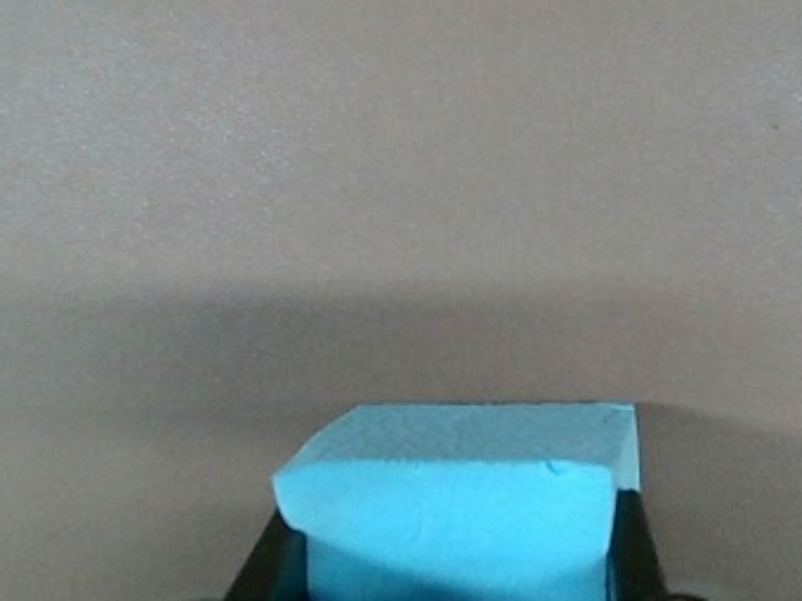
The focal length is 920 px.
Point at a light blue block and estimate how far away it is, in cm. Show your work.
Pixel: (456, 522)
Endpoints: (310, 583), (605, 583)
Size in the image = 605 - 310 = 295 px
Real size ~ 4.4 cm
Distance = focal length * real size / size in the image = 920 * 4.4 / 295 = 13.7 cm
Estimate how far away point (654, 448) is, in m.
0.193
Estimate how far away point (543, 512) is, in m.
0.132
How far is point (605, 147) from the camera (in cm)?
19.8
